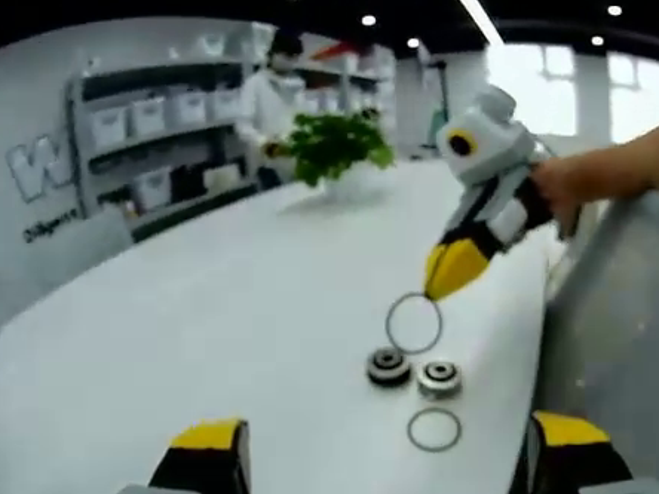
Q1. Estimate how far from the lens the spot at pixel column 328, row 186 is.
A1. Roughly 3.2 ft

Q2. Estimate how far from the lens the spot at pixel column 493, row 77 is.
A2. Roughly 13.0 ft

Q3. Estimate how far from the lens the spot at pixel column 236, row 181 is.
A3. Roughly 8.5 ft

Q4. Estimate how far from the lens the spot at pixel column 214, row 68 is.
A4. Roughly 7.1 ft

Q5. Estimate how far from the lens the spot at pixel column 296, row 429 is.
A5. Roughly 0.8 ft

